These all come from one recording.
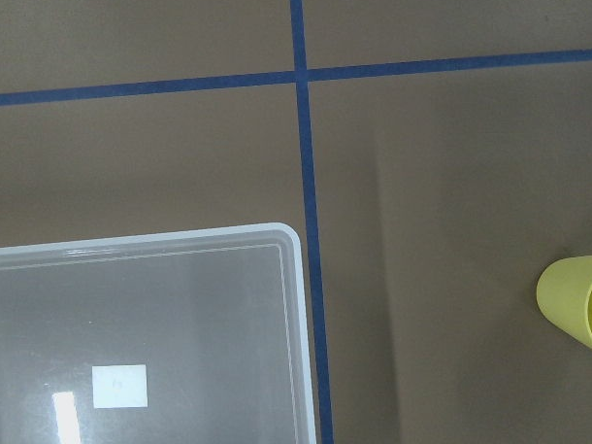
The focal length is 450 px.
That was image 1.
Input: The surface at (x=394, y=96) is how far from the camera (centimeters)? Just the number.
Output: 37.4
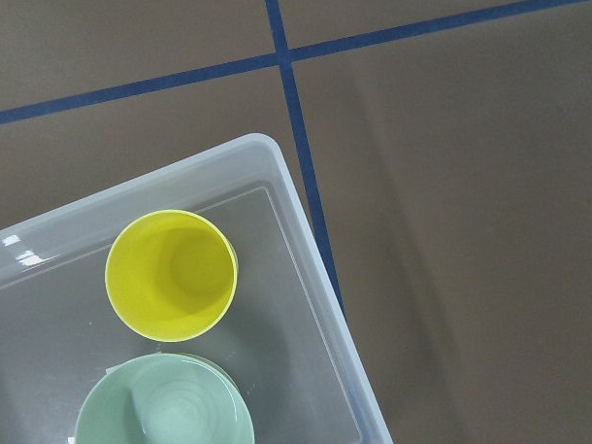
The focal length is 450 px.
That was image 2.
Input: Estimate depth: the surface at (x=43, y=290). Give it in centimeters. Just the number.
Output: 34.3
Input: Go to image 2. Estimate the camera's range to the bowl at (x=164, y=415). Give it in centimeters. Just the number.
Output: 33.9
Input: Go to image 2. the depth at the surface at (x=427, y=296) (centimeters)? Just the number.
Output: 34.6
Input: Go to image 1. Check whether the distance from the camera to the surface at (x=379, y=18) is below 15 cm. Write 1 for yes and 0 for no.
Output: 0
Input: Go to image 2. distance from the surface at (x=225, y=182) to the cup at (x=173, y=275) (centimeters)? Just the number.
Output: 8.0
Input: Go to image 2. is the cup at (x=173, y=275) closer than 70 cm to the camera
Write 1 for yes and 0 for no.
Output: 1
